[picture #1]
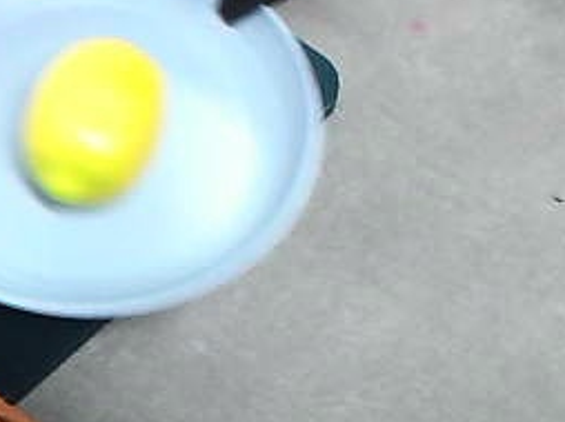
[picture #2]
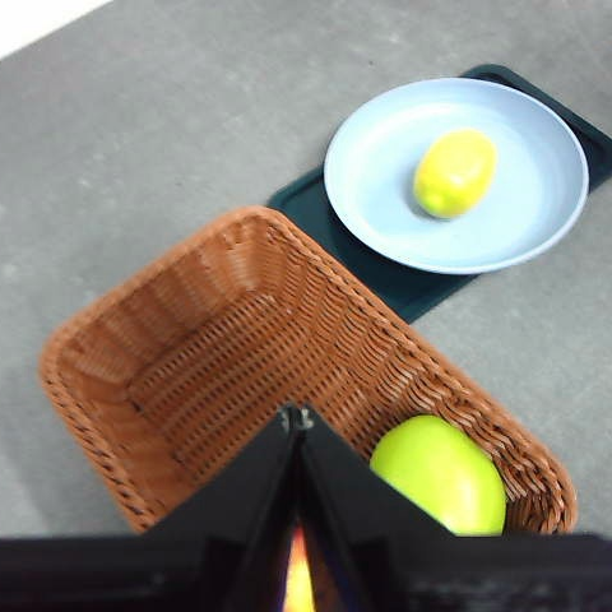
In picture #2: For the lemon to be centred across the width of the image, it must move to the left.
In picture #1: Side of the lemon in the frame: left.
